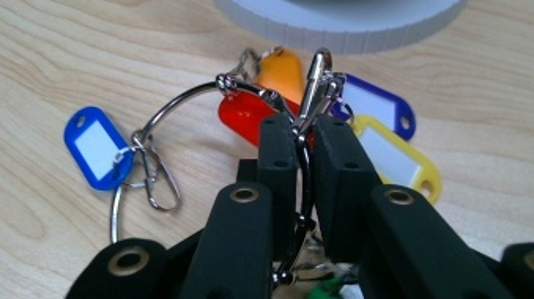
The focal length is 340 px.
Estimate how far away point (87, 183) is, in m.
0.145
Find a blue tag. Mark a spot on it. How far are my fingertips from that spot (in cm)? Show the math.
Where the fingertips would meet: at (300, 150), depth ≈ 11.2 cm
Blue tag: at (96, 143), depth ≈ 14.3 cm
Forward = object depth - fingertip depth = 14.3 - 11.2 = 3.1 cm
Right of the fingertips ≈ -8.3 cm
Down from the fingertips ≈ -0.1 cm
Total distance = sqrt(forward^2 + right^2 + down^2) = sqrt(3.1^2 + (-8.3)^2 + (-0.1)^2) = 8.9 cm
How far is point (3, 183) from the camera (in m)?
0.146
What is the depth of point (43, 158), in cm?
15.2
